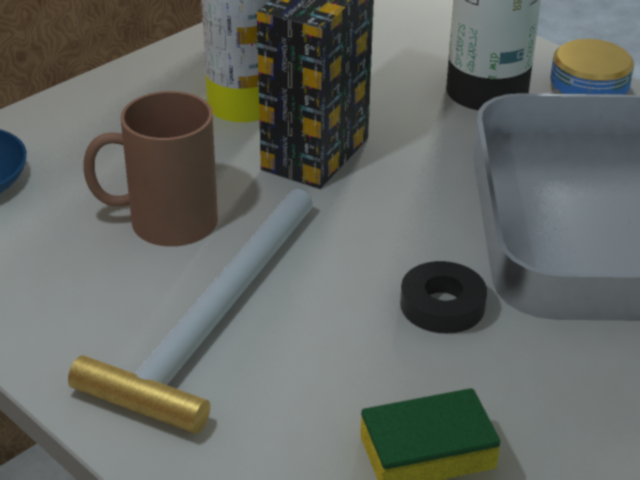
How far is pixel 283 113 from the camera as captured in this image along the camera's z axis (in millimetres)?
1147

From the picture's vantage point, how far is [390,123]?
1.270 meters

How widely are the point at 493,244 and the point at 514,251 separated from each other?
0.133 ft

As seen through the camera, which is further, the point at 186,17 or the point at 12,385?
the point at 186,17

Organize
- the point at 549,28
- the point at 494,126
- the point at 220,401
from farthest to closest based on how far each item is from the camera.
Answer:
the point at 549,28
the point at 494,126
the point at 220,401

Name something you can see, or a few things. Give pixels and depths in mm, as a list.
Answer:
- can (591, 68): 1293 mm

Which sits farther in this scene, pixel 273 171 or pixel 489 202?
pixel 273 171

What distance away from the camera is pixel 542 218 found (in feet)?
3.738

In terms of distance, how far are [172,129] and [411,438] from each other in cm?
39.0

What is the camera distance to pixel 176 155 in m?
1.048

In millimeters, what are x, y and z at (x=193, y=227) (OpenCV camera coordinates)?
(-112, -11, 1100)

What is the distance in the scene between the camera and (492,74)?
4.142 feet

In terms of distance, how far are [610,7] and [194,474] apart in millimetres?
2227

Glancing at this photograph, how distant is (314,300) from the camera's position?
105.0 cm

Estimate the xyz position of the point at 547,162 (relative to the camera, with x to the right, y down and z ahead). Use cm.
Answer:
(22.2, -7.6, 121.2)

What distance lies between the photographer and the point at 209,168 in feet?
3.551

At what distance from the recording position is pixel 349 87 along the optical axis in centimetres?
116.4

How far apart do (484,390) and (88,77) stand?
60.4 cm
